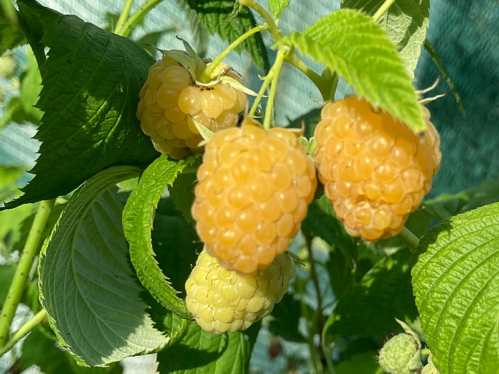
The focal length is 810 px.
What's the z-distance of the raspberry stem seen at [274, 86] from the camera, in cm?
Roughly 13.4 centimetres.

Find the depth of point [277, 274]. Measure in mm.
The camera is 158 millimetres from point [277, 274].

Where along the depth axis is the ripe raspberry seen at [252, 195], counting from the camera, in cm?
It's roughly 12.4 centimetres from the lens.

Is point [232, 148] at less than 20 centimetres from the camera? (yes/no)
Yes

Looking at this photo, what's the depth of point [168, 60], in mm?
The camera is 157 millimetres from point [168, 60].

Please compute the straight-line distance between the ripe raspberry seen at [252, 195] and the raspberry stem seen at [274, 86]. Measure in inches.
My estimate is 0.8 inches.

